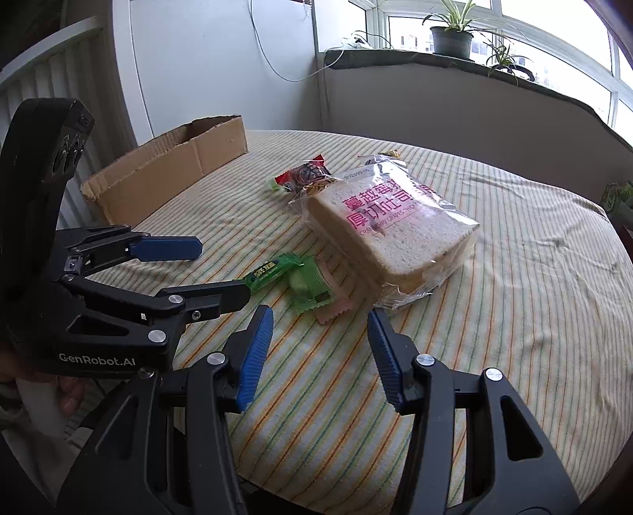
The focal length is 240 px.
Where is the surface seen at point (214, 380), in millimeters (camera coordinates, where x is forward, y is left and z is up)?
(65, 33, -42)

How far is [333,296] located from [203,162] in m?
0.27

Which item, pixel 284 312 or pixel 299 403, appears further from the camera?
pixel 284 312

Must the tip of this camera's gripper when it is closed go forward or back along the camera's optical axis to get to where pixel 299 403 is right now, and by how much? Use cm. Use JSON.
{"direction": "back", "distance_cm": 2.9}

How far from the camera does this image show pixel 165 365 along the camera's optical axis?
0.230 ft

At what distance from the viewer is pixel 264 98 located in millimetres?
558

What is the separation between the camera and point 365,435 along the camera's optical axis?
0.09 meters

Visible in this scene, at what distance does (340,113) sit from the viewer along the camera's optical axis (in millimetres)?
757

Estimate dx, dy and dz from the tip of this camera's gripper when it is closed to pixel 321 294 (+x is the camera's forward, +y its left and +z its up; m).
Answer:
(0.008, -0.001, 0.011)

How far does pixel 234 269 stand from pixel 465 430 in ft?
0.58

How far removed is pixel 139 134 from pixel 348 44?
0.91 metres

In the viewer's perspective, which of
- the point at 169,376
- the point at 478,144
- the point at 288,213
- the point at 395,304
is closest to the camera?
the point at 169,376

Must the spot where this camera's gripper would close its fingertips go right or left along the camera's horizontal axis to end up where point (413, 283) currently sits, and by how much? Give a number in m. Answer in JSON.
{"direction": "right", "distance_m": 0.048}

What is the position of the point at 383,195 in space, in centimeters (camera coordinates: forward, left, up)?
(15.7, -4.4, 3.7)

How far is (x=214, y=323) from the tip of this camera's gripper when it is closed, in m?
0.07

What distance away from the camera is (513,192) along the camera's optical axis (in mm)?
231

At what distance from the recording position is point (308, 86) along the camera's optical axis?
0.69 meters

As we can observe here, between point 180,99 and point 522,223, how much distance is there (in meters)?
0.59

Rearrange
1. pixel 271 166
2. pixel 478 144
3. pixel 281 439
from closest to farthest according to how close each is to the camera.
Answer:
pixel 281 439 → pixel 271 166 → pixel 478 144

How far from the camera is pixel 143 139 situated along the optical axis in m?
0.33

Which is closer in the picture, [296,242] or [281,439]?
[281,439]

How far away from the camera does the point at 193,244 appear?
6.72 inches

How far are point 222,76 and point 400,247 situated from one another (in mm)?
554

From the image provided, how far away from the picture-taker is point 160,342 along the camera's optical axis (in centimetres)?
6.9

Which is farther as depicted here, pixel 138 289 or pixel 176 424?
pixel 138 289

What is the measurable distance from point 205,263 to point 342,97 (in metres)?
0.77

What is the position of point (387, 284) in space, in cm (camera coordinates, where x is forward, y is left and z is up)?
(11.9, -3.5, -1.7)
